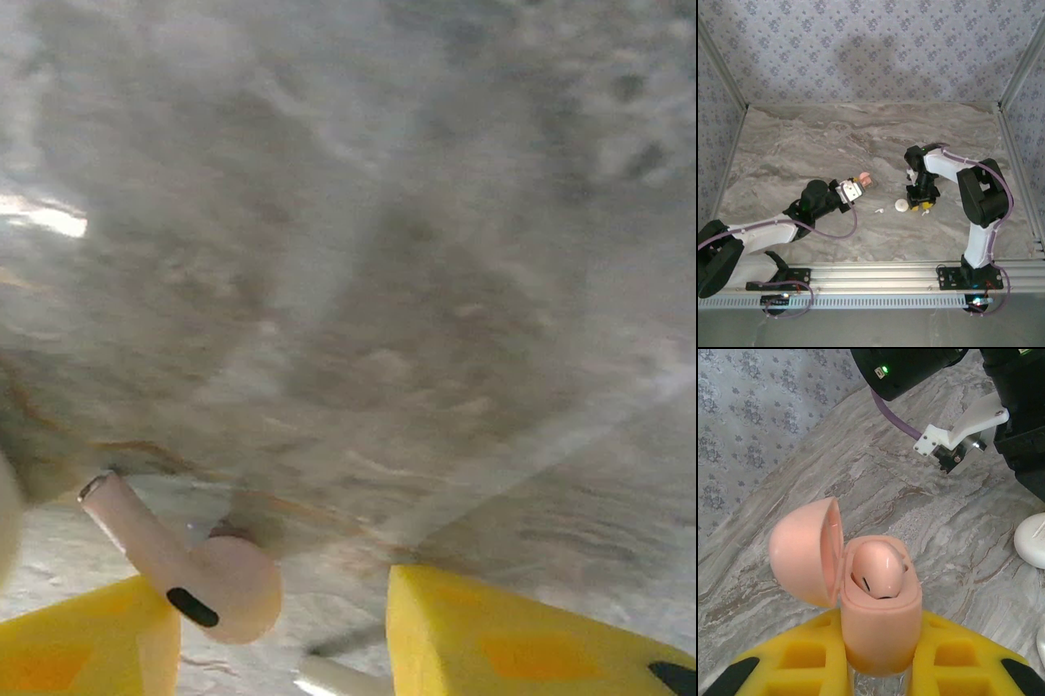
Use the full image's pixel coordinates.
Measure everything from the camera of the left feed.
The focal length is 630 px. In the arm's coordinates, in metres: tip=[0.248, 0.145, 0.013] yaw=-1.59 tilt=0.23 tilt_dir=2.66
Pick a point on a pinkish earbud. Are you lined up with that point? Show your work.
Pinkish earbud: at (218, 583)
Where the gripper would land: (283, 599)
Offset right in the picture ≈ -0.008 m
Offset up in the picture ≈ 0.010 m
Picture right, in the arm's axes = (cos(yaw), sin(yaw)) = (cos(-1.59), sin(-1.59)) = (-0.019, -1.000)
Picture up, in the arm's axes = (-sin(yaw), cos(yaw)) = (1.000, -0.019)
Move = offset right · picture right + offset up · picture up = -0.008 · (-0.019, -1.000) + 0.010 · (1.000, -0.019) = (0.010, 0.008) m
Goal = tip + move = (0.248, 0.145) + (0.010, 0.008) = (0.258, 0.153) m
Distance to move = √(0.010² + 0.008²) = 0.013 m
Lined up (within 0.02 m)? 0.013 < 0.02, so yes
